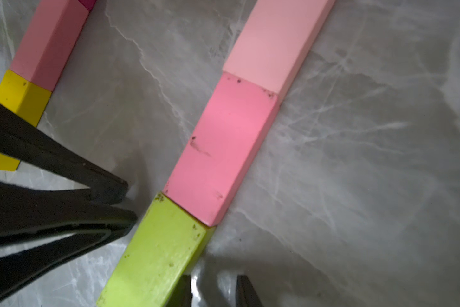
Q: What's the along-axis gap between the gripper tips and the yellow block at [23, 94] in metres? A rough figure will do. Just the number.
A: 0.08
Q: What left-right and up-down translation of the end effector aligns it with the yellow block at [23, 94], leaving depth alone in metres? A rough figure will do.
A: 0.13 to the left, 0.06 up
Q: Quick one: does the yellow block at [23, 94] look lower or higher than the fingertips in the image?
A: higher
